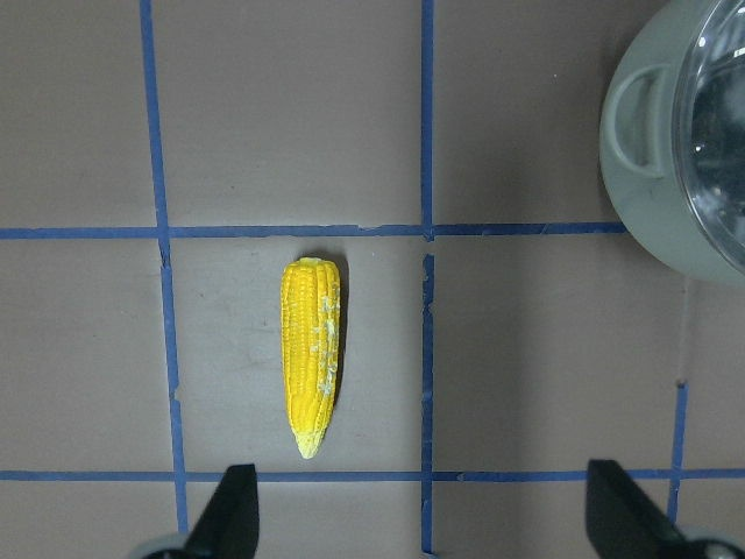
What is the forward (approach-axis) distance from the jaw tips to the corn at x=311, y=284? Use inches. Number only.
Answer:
11.5
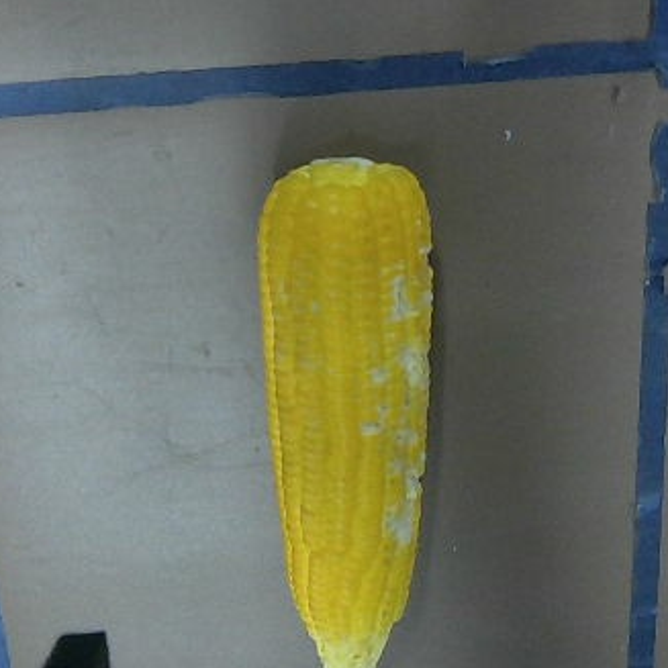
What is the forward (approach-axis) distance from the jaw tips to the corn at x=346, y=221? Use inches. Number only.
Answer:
4.1
